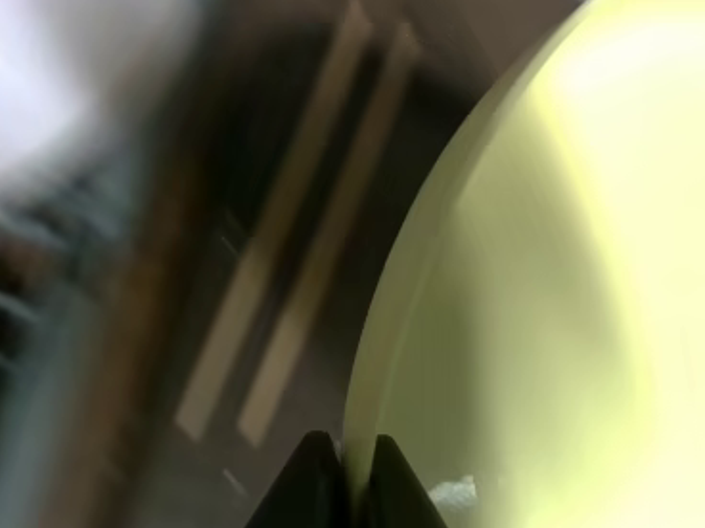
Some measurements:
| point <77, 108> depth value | 161 millimetres |
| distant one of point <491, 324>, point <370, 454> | point <491, 324> |
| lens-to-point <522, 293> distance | 133 millimetres |
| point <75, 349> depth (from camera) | 167 millimetres |
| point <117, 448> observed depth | 255 millimetres |
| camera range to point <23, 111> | 157 millimetres |
